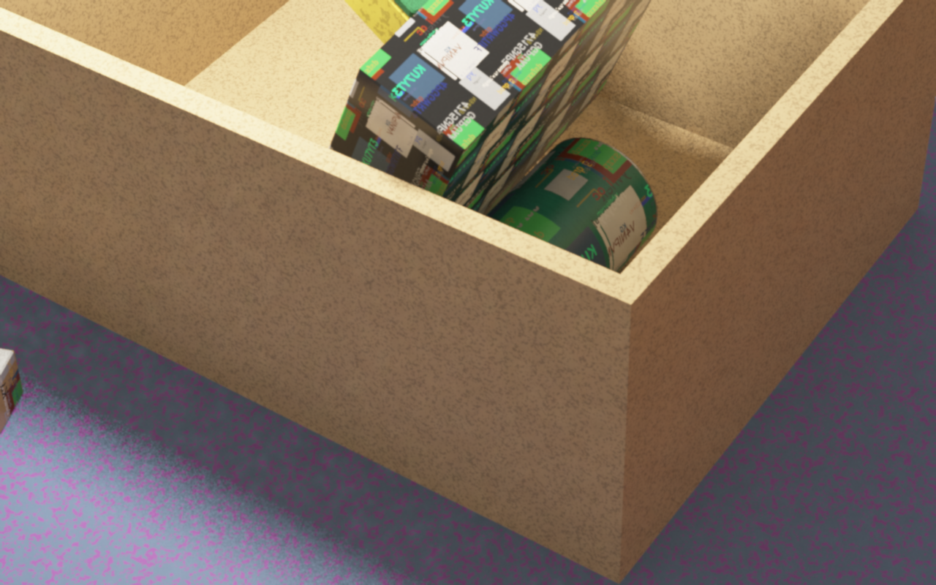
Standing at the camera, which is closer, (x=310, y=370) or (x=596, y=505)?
(x=596, y=505)

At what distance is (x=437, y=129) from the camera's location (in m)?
0.899

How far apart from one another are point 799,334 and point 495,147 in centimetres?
19.3

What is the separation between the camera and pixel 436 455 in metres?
0.994

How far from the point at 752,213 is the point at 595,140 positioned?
17.0cm

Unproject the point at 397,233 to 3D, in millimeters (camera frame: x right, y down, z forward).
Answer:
(-29, -24, 914)

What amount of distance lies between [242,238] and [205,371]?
0.358 feet

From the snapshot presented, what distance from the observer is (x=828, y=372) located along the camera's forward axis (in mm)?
1064

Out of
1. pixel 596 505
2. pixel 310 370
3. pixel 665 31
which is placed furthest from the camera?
pixel 665 31

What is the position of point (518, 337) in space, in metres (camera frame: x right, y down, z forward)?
(0.021, 0.019, 0.908)

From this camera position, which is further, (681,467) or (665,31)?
(665,31)

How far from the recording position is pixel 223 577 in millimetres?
978

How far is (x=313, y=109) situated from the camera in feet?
3.988

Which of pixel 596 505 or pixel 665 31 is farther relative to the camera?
pixel 665 31

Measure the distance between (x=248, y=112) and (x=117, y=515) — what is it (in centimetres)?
29.2

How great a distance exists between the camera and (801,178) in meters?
0.970

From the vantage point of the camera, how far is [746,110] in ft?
3.810

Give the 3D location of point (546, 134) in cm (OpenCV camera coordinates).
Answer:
(3.9, -7.7, 108.1)

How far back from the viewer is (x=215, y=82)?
1.235 m

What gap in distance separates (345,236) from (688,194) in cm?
27.9

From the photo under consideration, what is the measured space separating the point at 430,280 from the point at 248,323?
0.435 feet

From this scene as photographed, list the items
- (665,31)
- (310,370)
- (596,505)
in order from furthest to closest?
(665,31) > (310,370) > (596,505)

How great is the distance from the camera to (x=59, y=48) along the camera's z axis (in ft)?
3.224
